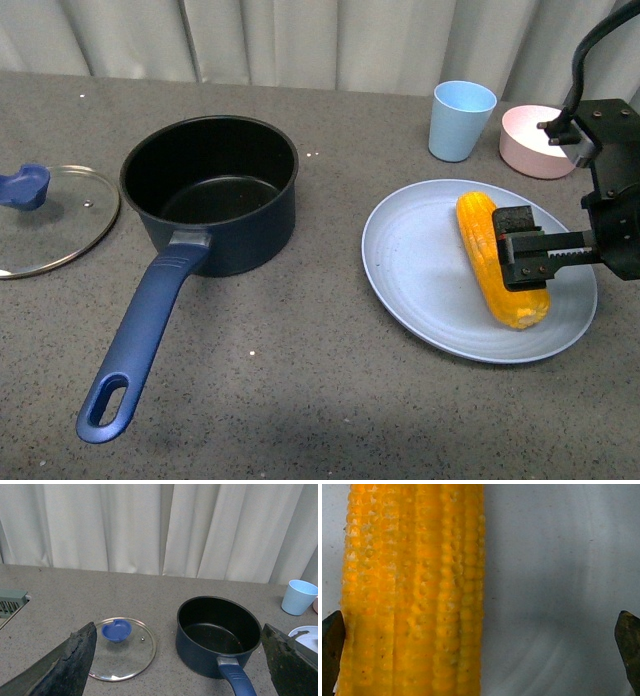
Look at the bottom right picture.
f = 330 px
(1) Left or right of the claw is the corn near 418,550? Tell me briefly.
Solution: Going by the photo, left.
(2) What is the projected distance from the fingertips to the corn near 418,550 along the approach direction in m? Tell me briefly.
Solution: Approximately 0.007 m.
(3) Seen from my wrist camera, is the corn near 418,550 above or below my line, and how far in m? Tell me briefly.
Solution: Jog 0.020 m up.
